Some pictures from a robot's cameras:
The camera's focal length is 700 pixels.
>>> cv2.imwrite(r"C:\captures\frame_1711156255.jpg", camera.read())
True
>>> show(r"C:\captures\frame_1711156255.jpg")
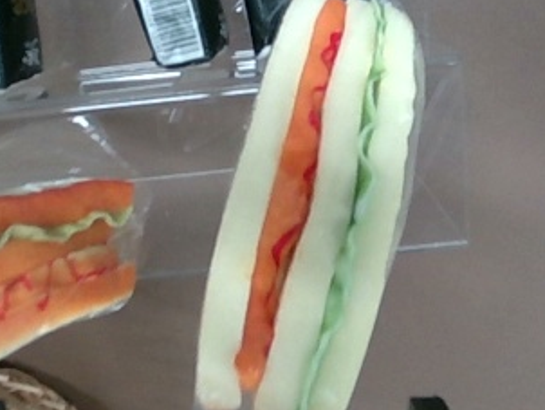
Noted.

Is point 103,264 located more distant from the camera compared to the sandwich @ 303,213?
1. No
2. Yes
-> 2
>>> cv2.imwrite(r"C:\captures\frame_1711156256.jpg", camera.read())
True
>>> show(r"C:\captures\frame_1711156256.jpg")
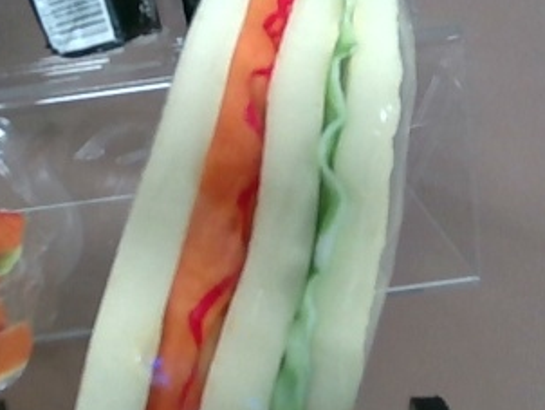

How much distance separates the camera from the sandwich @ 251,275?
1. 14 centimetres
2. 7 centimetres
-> 1
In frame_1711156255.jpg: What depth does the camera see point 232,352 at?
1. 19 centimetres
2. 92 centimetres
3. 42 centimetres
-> 1
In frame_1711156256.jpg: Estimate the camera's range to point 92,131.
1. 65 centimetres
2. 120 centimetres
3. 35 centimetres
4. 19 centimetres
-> 3
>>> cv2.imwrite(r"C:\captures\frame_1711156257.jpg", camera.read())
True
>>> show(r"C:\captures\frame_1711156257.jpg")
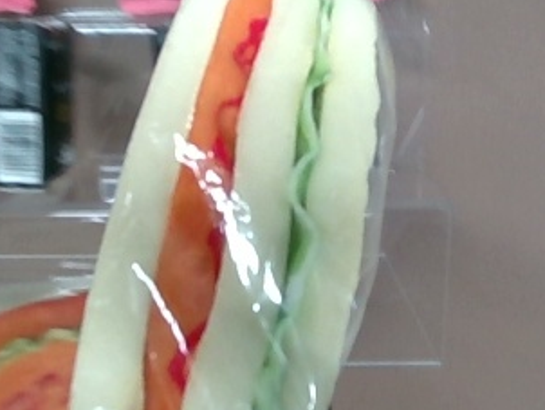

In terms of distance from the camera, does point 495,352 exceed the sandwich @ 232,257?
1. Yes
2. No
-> 1
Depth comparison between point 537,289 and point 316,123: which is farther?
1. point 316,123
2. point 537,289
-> 2
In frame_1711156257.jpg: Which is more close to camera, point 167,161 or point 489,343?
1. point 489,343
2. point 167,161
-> 2
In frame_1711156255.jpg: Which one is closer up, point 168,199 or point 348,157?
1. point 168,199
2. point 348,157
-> 2
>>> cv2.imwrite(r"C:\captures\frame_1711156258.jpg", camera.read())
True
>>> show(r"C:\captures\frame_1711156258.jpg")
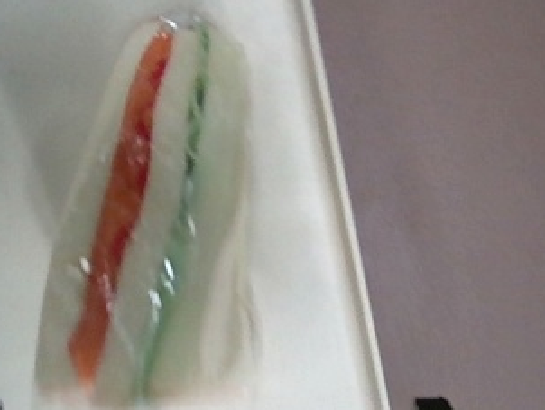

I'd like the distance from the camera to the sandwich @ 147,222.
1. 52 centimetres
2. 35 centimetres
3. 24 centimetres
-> 3
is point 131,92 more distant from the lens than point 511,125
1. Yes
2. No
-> 2
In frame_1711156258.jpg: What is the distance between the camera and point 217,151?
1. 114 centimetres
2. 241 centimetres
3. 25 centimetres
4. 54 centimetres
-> 3
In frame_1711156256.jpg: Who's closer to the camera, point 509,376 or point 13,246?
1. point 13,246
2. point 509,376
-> 1
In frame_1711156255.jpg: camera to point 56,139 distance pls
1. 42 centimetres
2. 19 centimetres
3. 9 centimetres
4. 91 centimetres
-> 1
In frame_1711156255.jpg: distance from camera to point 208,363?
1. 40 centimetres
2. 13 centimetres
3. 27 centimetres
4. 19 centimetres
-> 4
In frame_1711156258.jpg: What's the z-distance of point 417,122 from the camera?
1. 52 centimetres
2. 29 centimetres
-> 2
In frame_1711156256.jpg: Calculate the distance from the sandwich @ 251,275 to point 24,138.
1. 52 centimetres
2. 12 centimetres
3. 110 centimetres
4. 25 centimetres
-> 4
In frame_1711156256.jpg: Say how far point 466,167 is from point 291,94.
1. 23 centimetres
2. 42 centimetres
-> 1
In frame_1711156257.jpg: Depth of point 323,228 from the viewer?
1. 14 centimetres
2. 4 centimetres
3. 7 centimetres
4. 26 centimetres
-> 1
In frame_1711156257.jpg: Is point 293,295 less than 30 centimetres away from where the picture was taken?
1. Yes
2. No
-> 1
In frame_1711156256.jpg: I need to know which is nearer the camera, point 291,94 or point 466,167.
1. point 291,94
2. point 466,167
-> 1
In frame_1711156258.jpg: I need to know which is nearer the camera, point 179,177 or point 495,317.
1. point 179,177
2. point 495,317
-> 1
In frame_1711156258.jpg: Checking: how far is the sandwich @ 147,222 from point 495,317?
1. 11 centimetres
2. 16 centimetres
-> 2
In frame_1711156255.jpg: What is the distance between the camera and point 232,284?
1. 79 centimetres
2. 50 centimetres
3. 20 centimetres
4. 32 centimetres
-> 3
